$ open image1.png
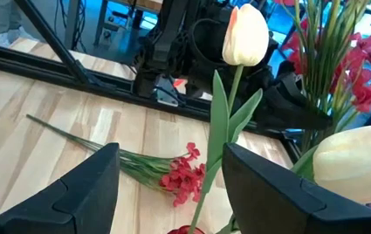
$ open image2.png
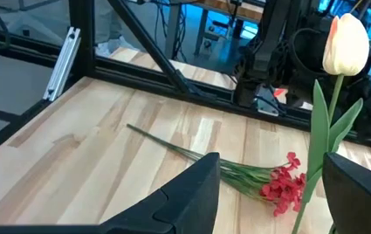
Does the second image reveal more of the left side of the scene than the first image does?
yes

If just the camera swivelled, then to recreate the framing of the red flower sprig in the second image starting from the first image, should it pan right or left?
left

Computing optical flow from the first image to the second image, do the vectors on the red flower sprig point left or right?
right

